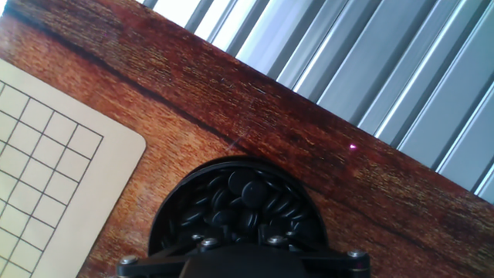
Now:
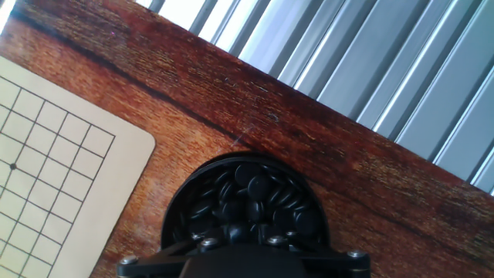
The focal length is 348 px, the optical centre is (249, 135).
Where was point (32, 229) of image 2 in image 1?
[12, 234]
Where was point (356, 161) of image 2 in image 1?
[357, 168]
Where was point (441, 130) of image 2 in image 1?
[445, 137]
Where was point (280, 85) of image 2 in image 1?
[279, 87]
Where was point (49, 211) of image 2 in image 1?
[31, 215]
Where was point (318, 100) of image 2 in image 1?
[318, 103]
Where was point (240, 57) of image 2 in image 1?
[237, 57]
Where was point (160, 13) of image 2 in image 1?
[154, 9]
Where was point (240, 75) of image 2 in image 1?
[237, 75]
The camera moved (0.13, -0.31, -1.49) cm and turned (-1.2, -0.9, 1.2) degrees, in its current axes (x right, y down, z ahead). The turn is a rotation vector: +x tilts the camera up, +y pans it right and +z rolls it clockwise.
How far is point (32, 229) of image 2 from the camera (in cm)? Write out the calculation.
In image 1: (12, 234)
Lens distortion: small
With the camera's turn undone = (12, 234) rotated by (1.2, 0.9, -1.2) degrees = (23, 230)
Disparity in x = 23 − 32 = -9 px, too small to triangulate
Depth by eye ≈ 32.2 cm
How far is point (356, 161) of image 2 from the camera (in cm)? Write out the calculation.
In image 1: (357, 168)
Lens distortion: small
With the camera's turn undone = (357, 168) rotated by (1.2, 0.9, -1.2) degrees = (363, 158)
Disparity in x = 363 − 356 = 7 px, too small to triangulate
Depth by eye ≈ 31.4 cm
